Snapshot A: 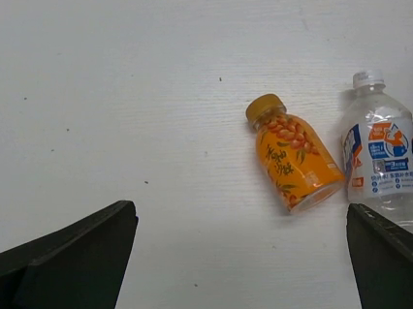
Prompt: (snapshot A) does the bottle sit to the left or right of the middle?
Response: right

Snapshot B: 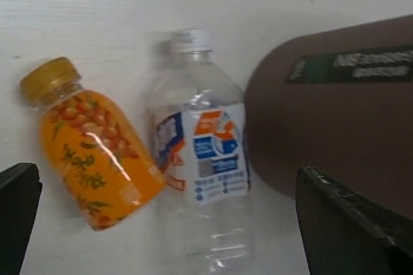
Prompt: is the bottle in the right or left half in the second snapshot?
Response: left

